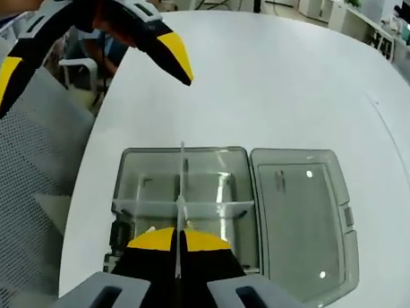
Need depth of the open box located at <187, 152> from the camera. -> 0.17 m.
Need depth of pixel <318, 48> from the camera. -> 0.42 m.
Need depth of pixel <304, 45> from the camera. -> 0.41 m.
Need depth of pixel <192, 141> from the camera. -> 0.23 m.
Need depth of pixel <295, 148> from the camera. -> 0.23 m.
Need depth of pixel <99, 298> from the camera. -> 0.04 m.
